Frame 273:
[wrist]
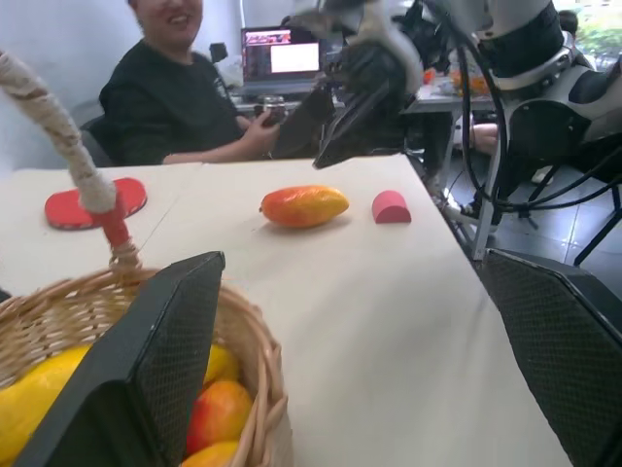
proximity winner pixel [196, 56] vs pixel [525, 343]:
pixel [525, 343]
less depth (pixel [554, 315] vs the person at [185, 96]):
pixel [554, 315]
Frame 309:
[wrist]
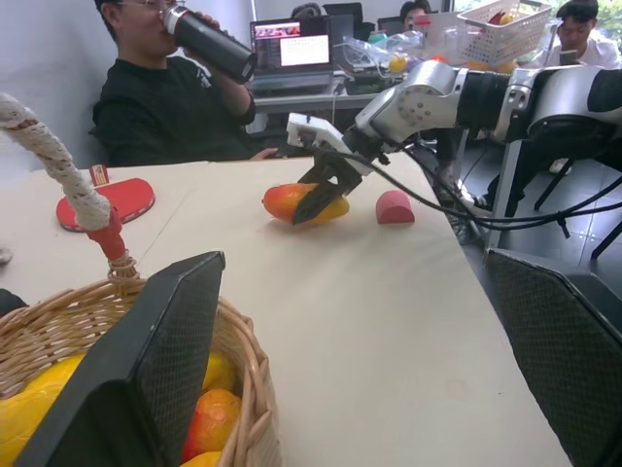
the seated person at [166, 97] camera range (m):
0.96
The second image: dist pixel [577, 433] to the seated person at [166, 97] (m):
1.06
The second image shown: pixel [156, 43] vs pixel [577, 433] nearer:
pixel [577, 433]
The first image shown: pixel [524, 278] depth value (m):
0.09
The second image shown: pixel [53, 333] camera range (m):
0.28
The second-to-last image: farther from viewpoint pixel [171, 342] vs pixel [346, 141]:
pixel [346, 141]
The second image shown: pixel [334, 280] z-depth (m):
0.44
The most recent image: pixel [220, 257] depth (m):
0.10
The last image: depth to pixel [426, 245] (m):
0.49
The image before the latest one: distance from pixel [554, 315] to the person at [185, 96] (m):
1.01
